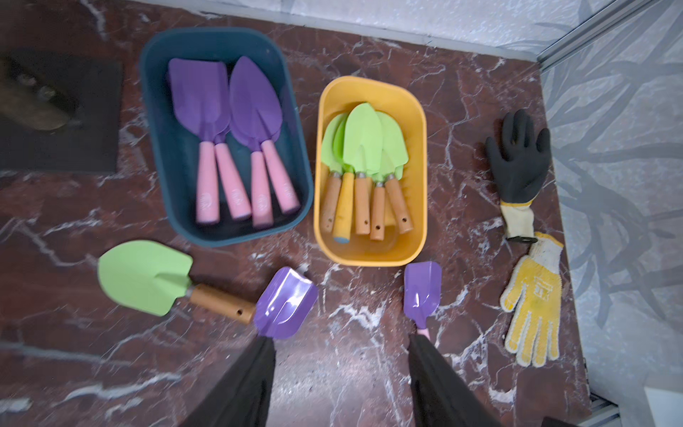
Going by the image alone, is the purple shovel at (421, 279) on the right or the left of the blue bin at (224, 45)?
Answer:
Right.
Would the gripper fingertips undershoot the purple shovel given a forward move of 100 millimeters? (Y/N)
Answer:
Y.
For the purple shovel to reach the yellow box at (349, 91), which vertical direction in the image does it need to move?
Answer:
Up.
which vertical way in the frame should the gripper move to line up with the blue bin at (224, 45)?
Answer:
Up.
